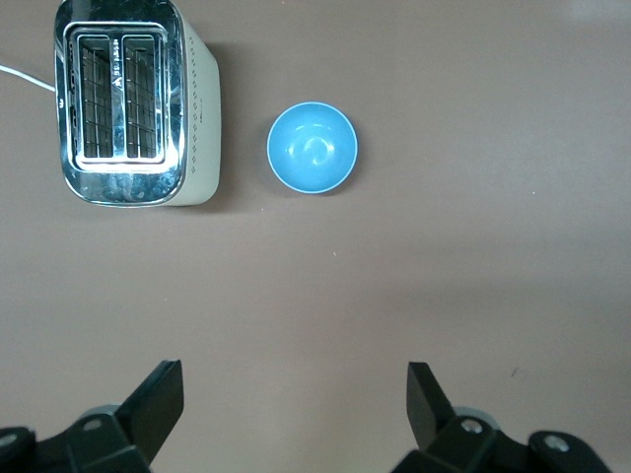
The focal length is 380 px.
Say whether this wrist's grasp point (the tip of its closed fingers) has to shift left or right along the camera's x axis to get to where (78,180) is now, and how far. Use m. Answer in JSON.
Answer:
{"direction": "left", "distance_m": 0.285}

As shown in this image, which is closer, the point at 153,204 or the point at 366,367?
the point at 153,204

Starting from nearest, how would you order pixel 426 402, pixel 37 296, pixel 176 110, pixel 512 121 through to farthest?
1. pixel 426 402
2. pixel 176 110
3. pixel 512 121
4. pixel 37 296

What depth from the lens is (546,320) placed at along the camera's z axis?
2.091ft

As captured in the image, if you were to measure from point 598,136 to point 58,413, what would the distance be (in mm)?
1023

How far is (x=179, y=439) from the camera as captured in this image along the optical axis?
0.67m

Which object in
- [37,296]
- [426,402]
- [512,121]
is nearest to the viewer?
[426,402]

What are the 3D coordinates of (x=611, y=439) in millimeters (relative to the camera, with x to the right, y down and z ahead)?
(507, 345, 657)

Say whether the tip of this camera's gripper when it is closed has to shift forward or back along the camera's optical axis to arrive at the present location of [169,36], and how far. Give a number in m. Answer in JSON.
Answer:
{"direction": "forward", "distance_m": 0.278}

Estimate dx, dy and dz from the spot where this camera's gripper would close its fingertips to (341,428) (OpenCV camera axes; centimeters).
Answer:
(5.0, 26.4, 49.7)

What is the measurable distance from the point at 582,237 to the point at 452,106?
0.999 feet

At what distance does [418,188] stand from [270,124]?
261 mm

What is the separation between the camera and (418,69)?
60.0cm

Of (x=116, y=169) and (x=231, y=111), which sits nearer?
(x=116, y=169)

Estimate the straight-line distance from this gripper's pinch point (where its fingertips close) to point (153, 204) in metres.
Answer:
0.38

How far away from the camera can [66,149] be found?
46.1 centimetres

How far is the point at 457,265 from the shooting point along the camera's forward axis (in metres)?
0.63

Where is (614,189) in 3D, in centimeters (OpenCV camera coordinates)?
(48.0, -8.3, 61.4)

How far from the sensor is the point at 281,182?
0.62m

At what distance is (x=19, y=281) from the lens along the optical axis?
2.109ft

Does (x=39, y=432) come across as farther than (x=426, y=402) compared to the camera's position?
Yes

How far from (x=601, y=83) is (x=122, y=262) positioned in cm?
82.6

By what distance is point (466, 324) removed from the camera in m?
0.64

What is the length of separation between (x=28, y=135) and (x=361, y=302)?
2.005 feet

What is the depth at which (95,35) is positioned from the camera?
44.8 cm

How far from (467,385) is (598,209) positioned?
0.36 m

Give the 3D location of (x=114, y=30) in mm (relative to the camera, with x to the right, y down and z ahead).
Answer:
(-237, -246, 441)
